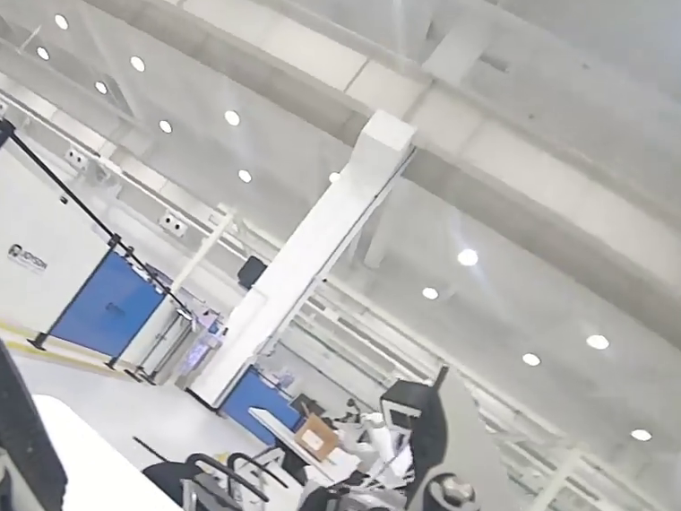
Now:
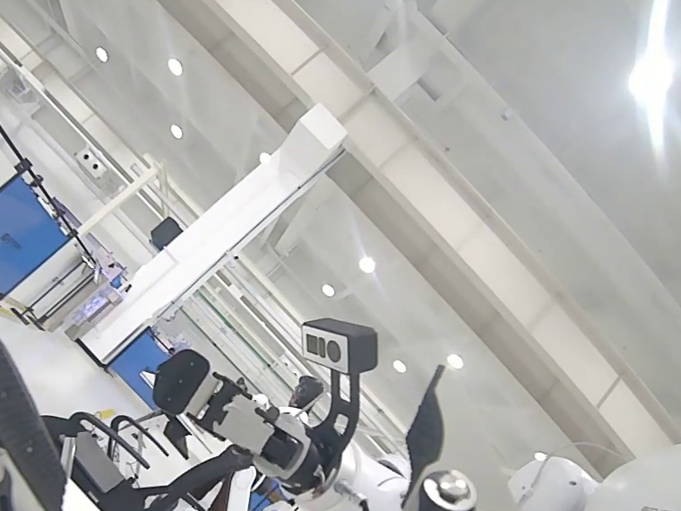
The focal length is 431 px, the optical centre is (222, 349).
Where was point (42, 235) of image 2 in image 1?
[141, 298]
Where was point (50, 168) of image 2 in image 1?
[139, 238]
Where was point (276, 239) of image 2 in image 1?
[363, 253]
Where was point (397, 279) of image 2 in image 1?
[508, 265]
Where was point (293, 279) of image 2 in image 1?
[389, 289]
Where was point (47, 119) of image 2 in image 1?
[129, 196]
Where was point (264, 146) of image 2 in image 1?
[332, 166]
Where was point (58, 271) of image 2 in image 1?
[159, 327]
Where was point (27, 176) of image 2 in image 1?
[119, 249]
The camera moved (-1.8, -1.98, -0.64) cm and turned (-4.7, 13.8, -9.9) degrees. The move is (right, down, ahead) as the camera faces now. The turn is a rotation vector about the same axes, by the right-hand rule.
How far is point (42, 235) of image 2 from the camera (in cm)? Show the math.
In image 1: (141, 298)
Lens distortion: small
Without the rotation = (141, 298) rotated by (4.7, -13.8, 9.9) degrees = (39, 232)
Shift in x = 39 - 42 = -3 px, too small to triangulate
Depth ≈ 404.4 cm
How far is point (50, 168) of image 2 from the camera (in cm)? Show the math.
In image 1: (139, 238)
Lens distortion: small
Without the rotation = (139, 238) rotated by (4.7, -13.8, 9.9) degrees = (47, 166)
Shift in x = 47 - 50 = -3 px, too small to triangulate
Depth ≈ 534.1 cm
